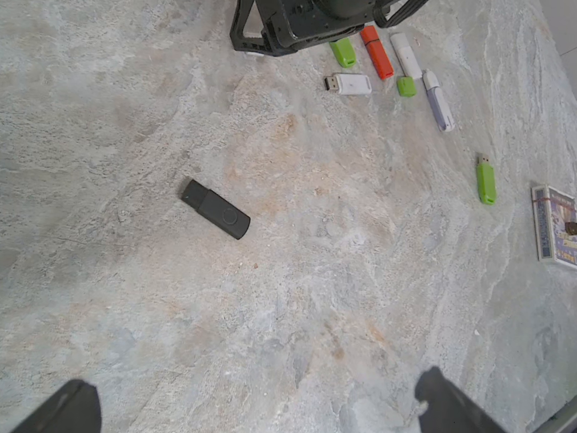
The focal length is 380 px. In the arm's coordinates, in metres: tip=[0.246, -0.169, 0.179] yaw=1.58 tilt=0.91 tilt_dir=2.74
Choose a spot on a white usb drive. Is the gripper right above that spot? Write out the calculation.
White usb drive: at (351, 85)
Where the gripper would land: (139, 349)
Error right in the image ≈ 0.174 m
Error up in the image ≈ 0.212 m
Image right, in the arm's axes = (cos(yaw), sin(yaw)) = (cos(1.58), sin(1.58)) = (-0.009, 1.000)
Image up, in the arm's axes = (-sin(yaw), cos(yaw)) = (-1.000, -0.009)
Move = error right × image right + error up × image up = 0.174 × (-0.009, 1.000) + 0.212 × (-1.000, -0.009) = (-0.214, 0.172) m
Goal = tip + move = (0.246, -0.169) + (-0.214, 0.172) = (0.032, 0.003) m
Length of the move = √((-0.214)² + 0.172²) = 0.275 m
Lined up (within 0.02 m)? 0.275 ≥ 0.02, so no
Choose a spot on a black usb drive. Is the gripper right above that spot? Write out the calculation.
Black usb drive: at (221, 213)
Where the gripper would land: (139, 349)
Error right in the image ≈ 0.047 m
Error up in the image ≈ 0.082 m
Image right, in the arm's axes = (cos(yaw), sin(yaw)) = (cos(1.58), sin(1.58)) = (-0.009, 1.000)
Image up, in the arm's axes = (-sin(yaw), cos(yaw)) = (-1.000, -0.009)
Move = error right × image right + error up × image up = 0.047 × (-0.009, 1.000) + 0.082 × (-1.000, -0.009) = (-0.082, 0.046) m
Goal = tip + move = (0.246, -0.169) + (-0.082, 0.046) = (0.164, -0.123) m
Length of the move = √((-0.082)² + 0.046²) = 0.094 m
Lined up (within 0.02 m)? 0.094 ≥ 0.02, so no
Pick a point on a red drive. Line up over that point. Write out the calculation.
Red drive: at (385, 66)
Where the gripper would land: (139, 349)
Error right in the image ≈ 0.219 m
Error up in the image ≈ 0.244 m
Image right, in the arm's axes = (cos(yaw), sin(yaw)) = (cos(1.58), sin(1.58)) = (-0.009, 1.000)
Image up, in the arm's axes = (-sin(yaw), cos(yaw)) = (-1.000, -0.009)
Move = error right × image right + error up × image up = 0.219 × (-0.009, 1.000) + 0.244 × (-1.000, -0.009) = (-0.246, 0.217) m
Goal = tip + move = (0.246, -0.169) + (-0.246, 0.217) = (0.000, 0.048) m
Length of the move = √((-0.246)² + 0.217²) = 0.328 m
Lined up to begin with (within 0.02 m)? 0.328 ≥ 0.02, so no
